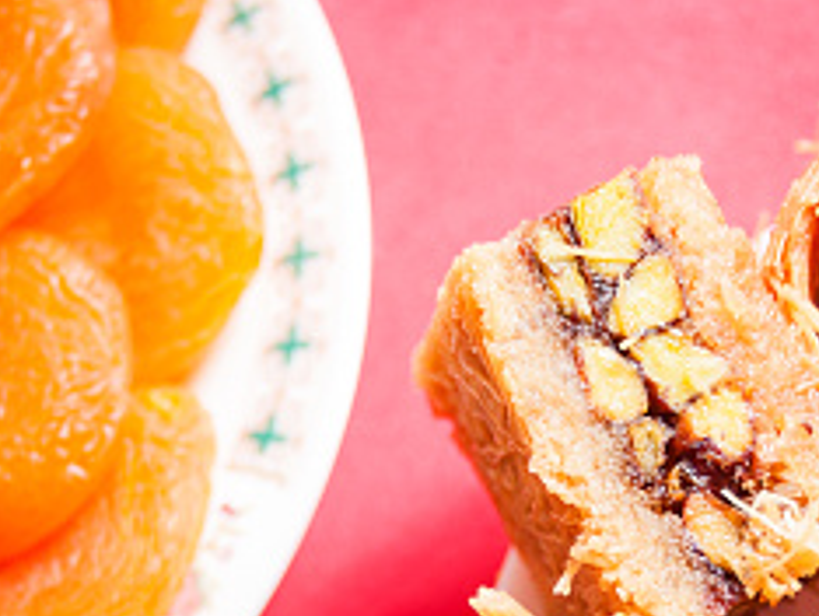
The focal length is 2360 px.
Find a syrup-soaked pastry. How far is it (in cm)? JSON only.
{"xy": [645, 407], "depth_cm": 19.9}
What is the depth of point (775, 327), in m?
0.200
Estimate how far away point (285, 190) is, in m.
0.232
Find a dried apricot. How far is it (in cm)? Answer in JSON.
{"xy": [50, 607], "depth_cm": 21.7}
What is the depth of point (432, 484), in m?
0.247
